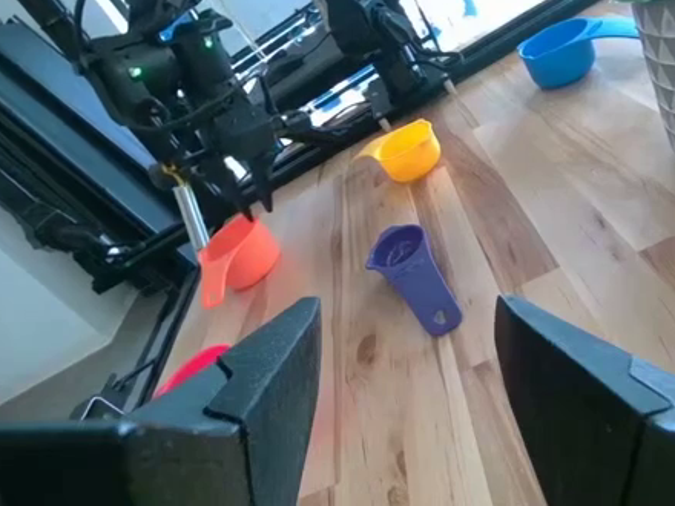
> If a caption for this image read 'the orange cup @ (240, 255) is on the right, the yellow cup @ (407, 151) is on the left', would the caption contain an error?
yes
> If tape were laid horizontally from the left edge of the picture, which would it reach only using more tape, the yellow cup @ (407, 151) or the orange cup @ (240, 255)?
the yellow cup
